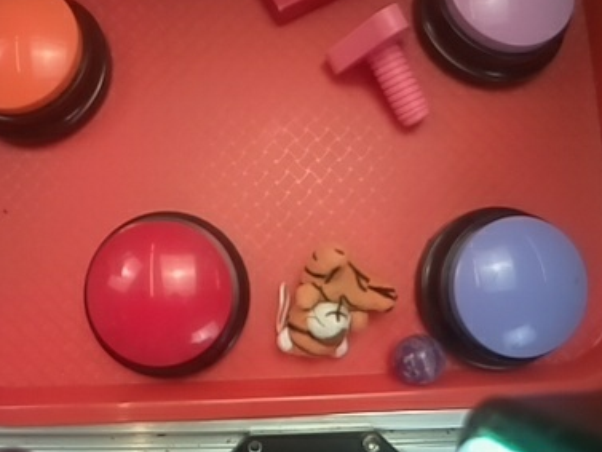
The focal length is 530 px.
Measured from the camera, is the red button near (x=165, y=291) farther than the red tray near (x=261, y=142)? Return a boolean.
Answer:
False
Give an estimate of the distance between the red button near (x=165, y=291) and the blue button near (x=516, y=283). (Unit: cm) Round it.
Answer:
I'd say 17 cm.
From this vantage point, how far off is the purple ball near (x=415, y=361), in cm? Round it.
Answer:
Looks like 26 cm.
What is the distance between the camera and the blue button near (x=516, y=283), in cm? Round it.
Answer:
Around 26 cm.
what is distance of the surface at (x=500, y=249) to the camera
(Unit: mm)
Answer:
Roughly 264 mm.
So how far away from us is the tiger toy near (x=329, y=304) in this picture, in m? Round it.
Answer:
The tiger toy near (x=329, y=304) sits about 0.25 m away.
